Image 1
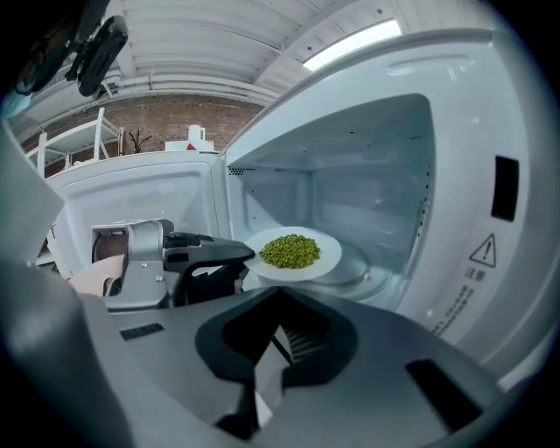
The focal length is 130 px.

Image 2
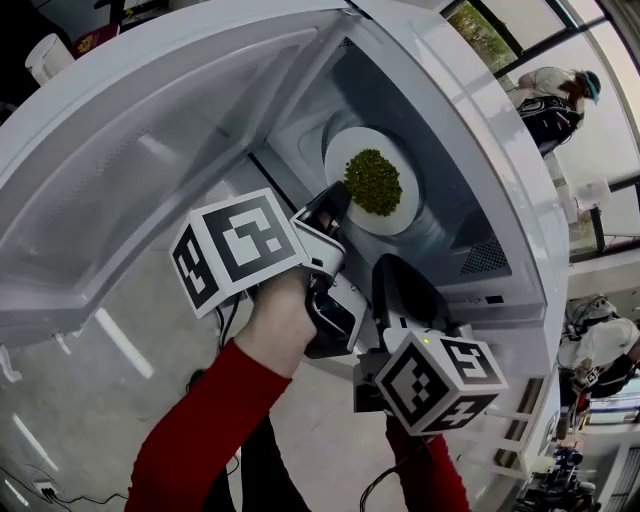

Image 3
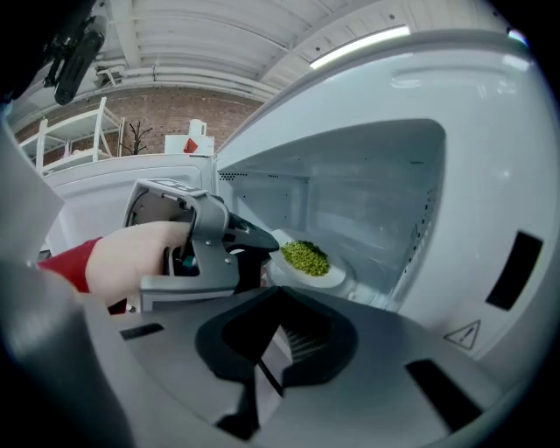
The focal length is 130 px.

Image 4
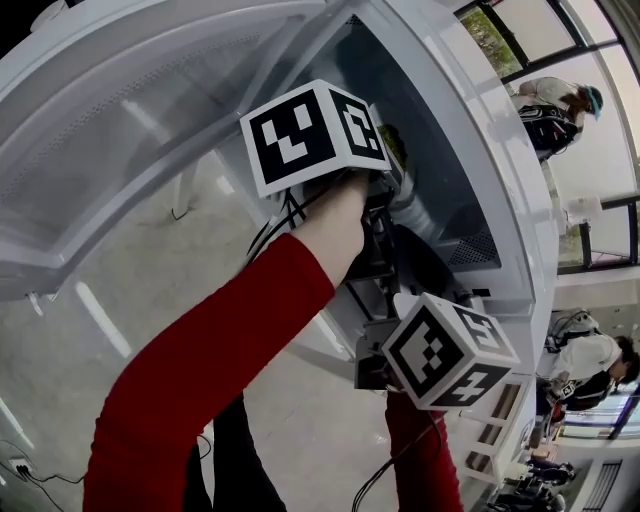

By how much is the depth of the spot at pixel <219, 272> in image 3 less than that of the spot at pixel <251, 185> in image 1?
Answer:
7.5 inches
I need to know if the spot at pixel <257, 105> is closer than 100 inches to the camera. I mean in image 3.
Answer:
yep
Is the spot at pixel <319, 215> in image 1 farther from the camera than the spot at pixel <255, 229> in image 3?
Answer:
yep
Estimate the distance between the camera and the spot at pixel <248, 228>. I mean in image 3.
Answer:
~6.2 inches
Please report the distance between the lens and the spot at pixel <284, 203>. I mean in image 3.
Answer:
~13.9 inches
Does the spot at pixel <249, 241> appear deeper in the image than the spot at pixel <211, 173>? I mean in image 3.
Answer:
nope
